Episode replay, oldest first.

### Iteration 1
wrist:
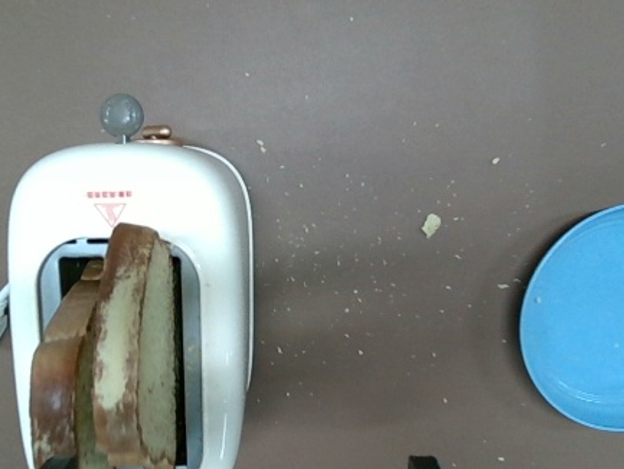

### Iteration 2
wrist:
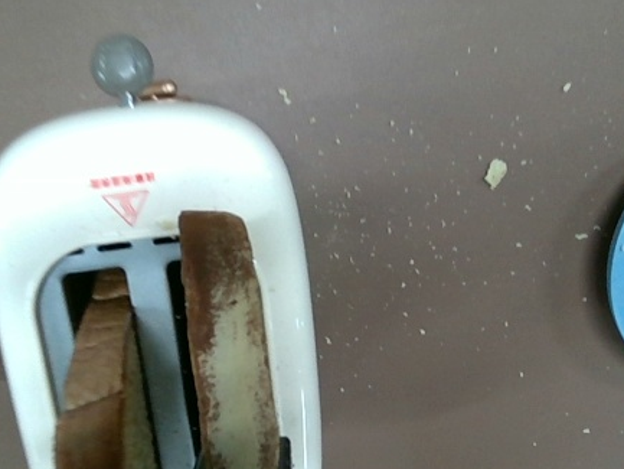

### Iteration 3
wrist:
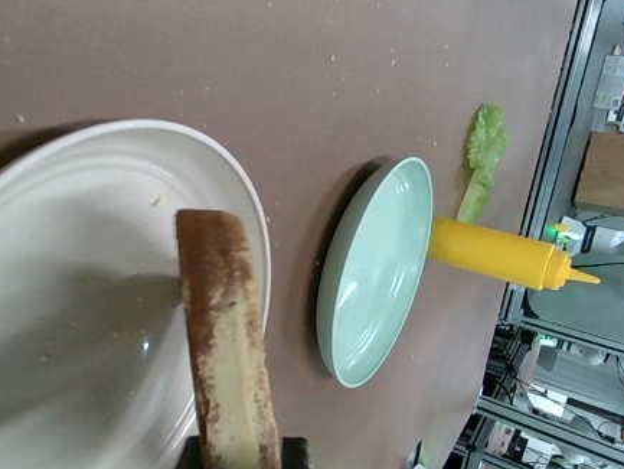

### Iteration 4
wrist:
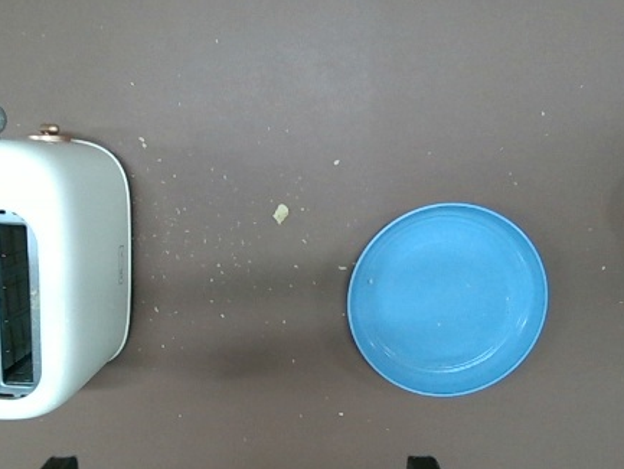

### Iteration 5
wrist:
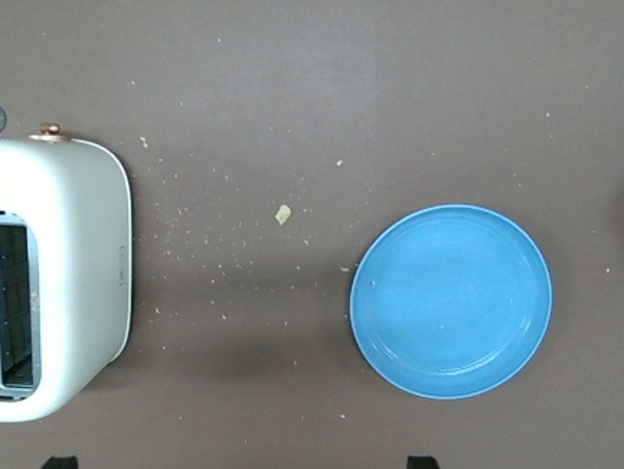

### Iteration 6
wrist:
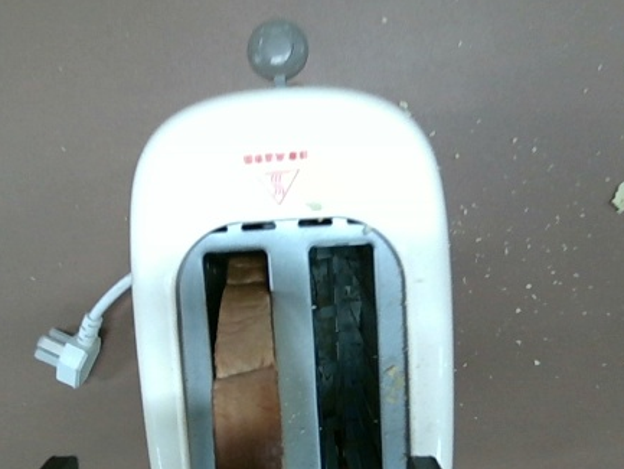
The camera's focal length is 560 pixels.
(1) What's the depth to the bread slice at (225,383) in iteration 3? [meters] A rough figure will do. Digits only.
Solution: 0.15
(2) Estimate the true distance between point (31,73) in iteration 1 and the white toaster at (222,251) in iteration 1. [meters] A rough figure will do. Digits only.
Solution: 0.26
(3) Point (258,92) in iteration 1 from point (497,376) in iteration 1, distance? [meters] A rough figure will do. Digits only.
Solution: 0.32
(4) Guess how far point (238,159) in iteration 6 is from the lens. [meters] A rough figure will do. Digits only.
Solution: 0.21
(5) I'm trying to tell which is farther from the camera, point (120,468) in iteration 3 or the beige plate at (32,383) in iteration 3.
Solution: point (120,468) in iteration 3
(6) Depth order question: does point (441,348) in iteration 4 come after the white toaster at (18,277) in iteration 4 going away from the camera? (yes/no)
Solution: Yes.
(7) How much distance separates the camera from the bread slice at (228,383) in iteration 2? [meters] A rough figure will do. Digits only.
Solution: 0.13
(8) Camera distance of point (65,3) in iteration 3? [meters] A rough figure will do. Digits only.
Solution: 0.19
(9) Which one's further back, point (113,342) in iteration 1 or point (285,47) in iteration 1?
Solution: point (285,47) in iteration 1
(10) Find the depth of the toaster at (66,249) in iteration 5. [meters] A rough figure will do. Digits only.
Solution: 0.41
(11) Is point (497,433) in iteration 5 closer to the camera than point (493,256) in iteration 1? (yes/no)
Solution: No.
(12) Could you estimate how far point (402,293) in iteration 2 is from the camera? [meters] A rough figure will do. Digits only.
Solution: 0.41
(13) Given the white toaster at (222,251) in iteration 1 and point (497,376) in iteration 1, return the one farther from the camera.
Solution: point (497,376) in iteration 1
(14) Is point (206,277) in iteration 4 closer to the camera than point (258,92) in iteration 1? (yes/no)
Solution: No.
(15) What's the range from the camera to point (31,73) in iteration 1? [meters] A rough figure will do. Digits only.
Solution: 0.44
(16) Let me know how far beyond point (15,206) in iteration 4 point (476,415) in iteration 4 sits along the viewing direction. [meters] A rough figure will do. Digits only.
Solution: 0.20
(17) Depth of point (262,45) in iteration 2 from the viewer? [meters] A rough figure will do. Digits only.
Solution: 0.36
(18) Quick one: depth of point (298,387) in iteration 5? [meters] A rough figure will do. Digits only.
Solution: 0.59
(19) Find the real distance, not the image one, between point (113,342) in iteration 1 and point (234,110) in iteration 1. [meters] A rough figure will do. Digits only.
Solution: 0.28
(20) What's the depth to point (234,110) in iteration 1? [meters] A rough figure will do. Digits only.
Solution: 0.45
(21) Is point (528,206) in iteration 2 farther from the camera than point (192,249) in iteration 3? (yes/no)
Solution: Yes.
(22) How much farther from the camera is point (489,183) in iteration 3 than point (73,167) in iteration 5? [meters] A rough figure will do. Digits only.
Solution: 0.31
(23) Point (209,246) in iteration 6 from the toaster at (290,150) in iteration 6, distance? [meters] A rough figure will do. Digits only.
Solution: 0.05
